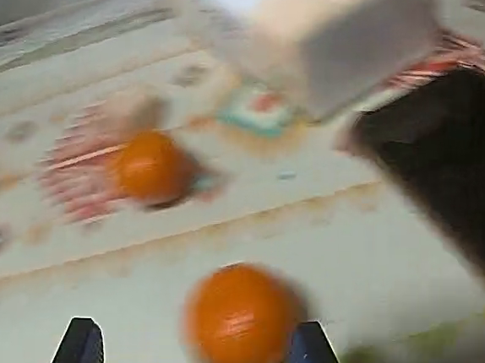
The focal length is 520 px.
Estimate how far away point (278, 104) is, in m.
0.258
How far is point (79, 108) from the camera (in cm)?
31.5
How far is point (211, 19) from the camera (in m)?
0.268
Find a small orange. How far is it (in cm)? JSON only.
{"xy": [155, 170], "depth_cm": 22.0}
